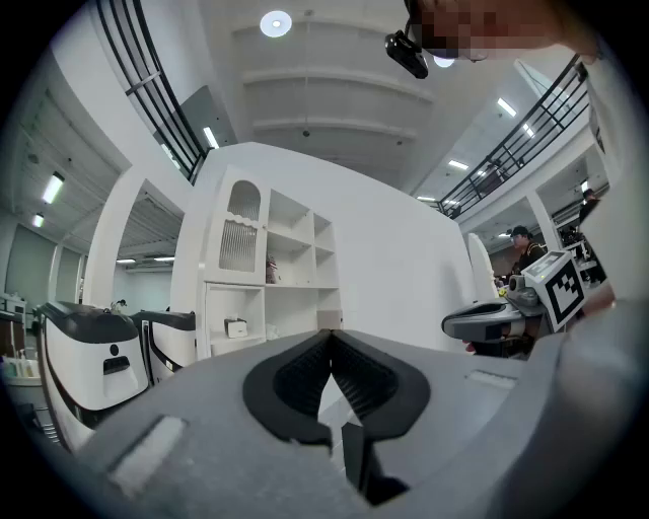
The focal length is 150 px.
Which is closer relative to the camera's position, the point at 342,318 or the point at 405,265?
the point at 342,318

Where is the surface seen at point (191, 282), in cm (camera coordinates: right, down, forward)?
(-140.4, 26.1, 127.8)

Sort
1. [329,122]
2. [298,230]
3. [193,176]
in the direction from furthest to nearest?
[329,122] → [193,176] → [298,230]

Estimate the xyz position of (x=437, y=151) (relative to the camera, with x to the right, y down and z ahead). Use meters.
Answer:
(3.364, -3.209, 3.481)

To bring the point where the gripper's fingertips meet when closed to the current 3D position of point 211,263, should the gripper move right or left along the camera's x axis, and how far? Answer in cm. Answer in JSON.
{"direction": "left", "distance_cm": 49.4}

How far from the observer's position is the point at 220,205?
634 mm

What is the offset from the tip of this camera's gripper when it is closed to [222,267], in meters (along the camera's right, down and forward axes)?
(-0.465, -0.010, 0.489)

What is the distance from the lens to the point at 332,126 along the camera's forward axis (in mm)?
3249

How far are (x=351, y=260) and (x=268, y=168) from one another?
5.435ft

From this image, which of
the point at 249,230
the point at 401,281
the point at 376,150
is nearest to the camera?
the point at 249,230

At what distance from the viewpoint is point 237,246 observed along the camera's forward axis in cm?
68.0

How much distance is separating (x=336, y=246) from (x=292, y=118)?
3.951m

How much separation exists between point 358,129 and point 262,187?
13.100 ft

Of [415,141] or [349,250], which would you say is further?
[415,141]

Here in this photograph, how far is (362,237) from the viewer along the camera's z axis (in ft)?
5.169

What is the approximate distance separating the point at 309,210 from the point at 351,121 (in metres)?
3.670

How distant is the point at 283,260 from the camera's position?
3.929 ft

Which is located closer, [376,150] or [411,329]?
[411,329]

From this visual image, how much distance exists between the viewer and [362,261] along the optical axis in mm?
1475

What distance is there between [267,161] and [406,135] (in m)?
3.879

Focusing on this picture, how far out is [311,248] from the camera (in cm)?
113.2

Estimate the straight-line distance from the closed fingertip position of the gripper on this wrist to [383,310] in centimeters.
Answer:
141.2

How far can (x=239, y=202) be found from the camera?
2.379 feet

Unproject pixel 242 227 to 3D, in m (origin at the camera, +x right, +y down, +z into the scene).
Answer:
(-0.426, -0.152, 0.719)

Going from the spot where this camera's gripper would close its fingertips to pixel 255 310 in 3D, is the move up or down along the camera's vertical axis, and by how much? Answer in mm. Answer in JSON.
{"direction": "down", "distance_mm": 235}

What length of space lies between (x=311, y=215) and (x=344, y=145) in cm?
383.1

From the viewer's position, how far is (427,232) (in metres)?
1.781
